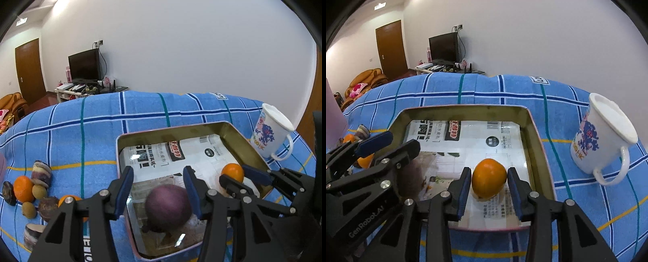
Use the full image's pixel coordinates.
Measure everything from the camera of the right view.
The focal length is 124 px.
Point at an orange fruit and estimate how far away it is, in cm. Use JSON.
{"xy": [489, 178], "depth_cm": 10.2}
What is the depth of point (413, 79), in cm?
22.0
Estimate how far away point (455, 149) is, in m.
0.174
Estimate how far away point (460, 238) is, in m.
0.097
